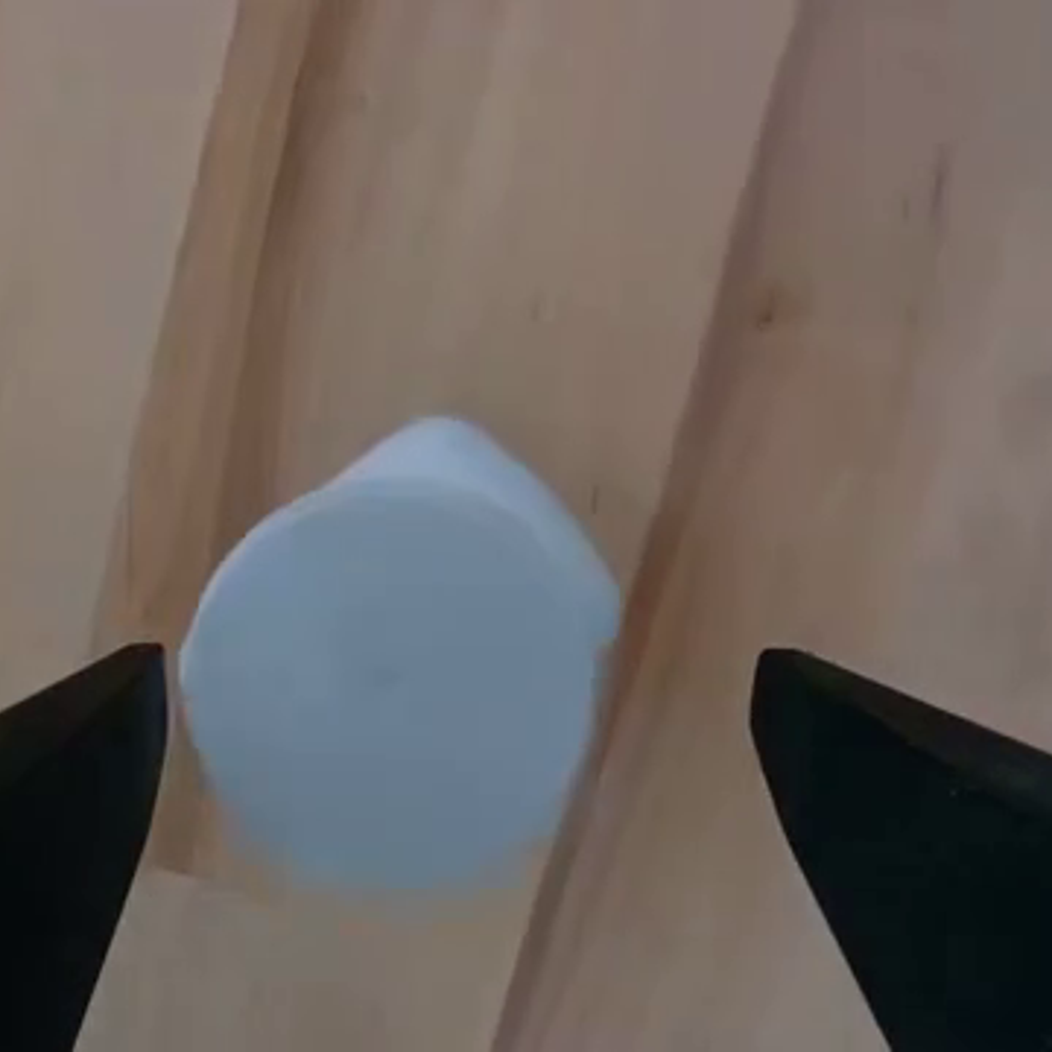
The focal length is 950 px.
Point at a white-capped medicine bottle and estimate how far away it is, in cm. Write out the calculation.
Location: (398, 658)
Endpoints: (255, 527), (557, 829)
Apparent size = √((557 - 255)² + (829 - 527)²) = 427 px
Actual size ≈ 3.9 cm
Depth = focal length · actual size / apparent size = 950 · 3.9 / 427 = 8.7 cm
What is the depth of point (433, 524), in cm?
8.6
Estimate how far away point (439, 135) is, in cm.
16.2
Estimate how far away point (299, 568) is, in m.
0.086
